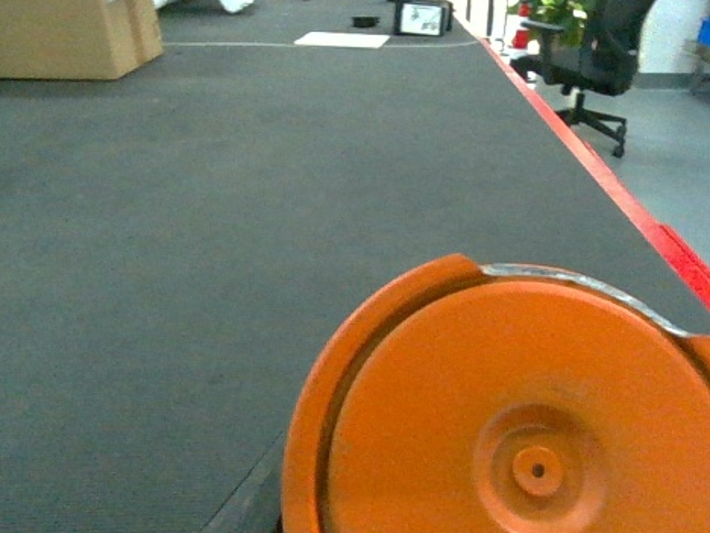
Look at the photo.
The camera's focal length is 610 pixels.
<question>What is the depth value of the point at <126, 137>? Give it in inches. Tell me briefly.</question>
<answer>The point at <126, 137> appears at a camera distance of 35.7 in.</answer>
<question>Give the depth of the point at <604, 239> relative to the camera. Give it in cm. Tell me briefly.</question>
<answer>The depth of the point at <604, 239> is 62.4 cm.</answer>
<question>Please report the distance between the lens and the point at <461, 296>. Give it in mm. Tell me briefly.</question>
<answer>Looking through the camera, the point at <461, 296> is about 66 mm away.</answer>
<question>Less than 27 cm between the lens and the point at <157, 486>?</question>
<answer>No.</answer>
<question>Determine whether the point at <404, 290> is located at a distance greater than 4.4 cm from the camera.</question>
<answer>Yes.</answer>
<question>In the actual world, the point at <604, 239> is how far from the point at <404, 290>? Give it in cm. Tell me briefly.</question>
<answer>The straight-line distance between the point at <604, 239> and the point at <404, 290> is 61.2 cm.</answer>
